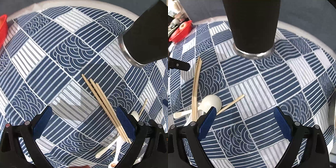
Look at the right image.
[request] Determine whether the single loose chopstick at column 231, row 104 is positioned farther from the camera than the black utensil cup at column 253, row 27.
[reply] Yes.
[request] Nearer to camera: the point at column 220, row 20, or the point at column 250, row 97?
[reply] point at column 250, row 97
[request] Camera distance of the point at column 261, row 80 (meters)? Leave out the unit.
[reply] 0.169
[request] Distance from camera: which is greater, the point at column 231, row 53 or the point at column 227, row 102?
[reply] point at column 231, row 53
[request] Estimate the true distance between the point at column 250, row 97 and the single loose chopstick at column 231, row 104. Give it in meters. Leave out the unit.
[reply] 0.041
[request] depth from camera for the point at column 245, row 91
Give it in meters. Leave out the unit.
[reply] 0.163
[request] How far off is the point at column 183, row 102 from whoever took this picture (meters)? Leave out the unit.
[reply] 0.156
